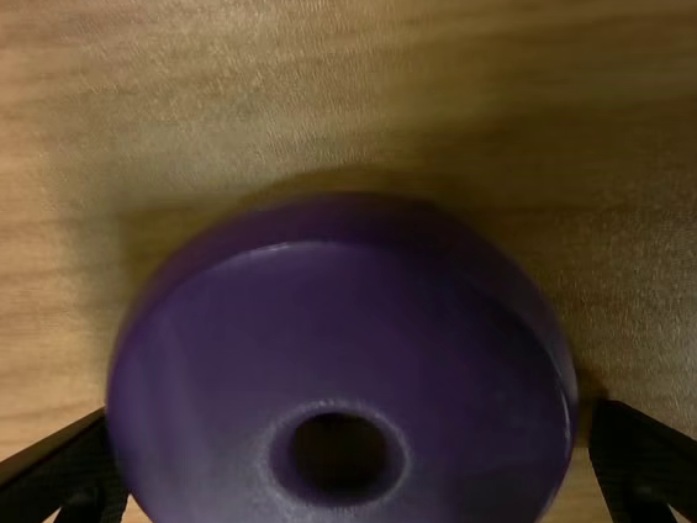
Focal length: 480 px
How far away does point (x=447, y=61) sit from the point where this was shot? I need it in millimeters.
68 millimetres

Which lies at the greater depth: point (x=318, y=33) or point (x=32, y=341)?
point (x=32, y=341)

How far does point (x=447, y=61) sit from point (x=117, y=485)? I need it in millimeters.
82 millimetres

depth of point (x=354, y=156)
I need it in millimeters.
74 millimetres

